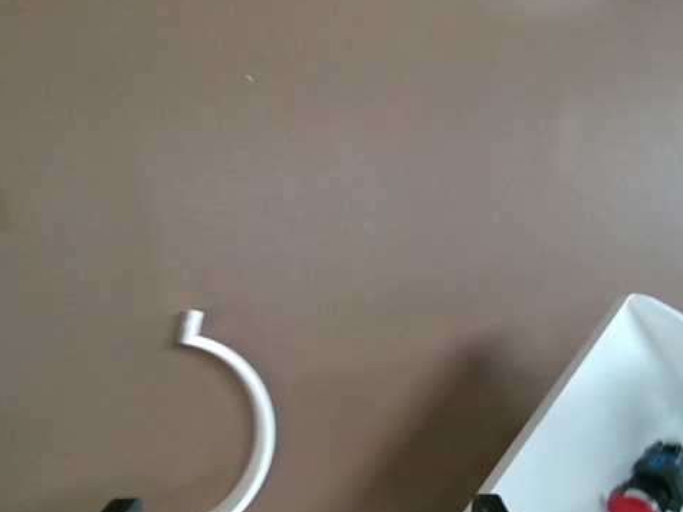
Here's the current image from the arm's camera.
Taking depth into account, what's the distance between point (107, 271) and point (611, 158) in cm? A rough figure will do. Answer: approx 55 cm
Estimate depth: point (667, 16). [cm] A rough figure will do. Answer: About 70 cm.
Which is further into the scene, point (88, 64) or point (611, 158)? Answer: Point (611, 158) is further away.
